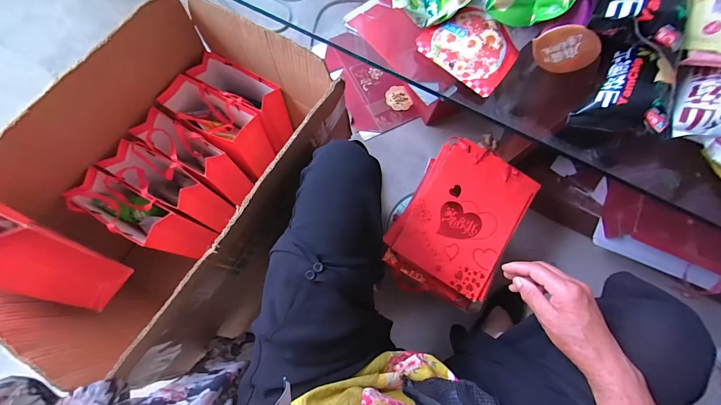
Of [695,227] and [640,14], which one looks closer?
[640,14]

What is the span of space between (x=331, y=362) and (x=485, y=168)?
1.561 ft

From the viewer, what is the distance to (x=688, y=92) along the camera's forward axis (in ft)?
1.22

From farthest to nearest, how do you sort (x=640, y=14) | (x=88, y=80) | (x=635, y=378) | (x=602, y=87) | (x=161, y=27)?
(x=161, y=27) → (x=88, y=80) → (x=602, y=87) → (x=640, y=14) → (x=635, y=378)

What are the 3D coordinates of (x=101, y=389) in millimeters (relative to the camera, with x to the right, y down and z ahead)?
(-300, 216, 350)

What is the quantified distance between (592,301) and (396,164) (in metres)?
0.64

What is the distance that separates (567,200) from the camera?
0.77 metres

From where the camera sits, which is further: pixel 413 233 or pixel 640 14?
pixel 413 233

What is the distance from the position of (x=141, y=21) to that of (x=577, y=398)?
2.683 feet

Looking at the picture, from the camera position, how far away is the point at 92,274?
1.527 ft

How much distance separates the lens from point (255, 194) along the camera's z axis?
42.8 cm

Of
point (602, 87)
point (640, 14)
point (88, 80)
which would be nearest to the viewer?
point (640, 14)

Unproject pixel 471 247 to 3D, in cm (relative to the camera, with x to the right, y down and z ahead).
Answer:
(22.3, 9.0, 60.9)

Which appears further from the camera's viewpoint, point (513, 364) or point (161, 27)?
point (161, 27)

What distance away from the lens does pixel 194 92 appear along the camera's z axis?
0.67 m

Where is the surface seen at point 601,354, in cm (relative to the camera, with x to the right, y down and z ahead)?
(24.6, 15.5, 31.0)

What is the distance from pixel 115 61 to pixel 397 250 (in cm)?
59.4

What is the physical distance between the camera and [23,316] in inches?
16.63

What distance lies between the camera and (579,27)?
1.168 feet

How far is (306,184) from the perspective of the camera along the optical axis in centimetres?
38.2

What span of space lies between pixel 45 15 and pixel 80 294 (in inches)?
42.83

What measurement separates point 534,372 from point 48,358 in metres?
0.62

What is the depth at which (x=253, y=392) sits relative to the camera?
35.3 cm
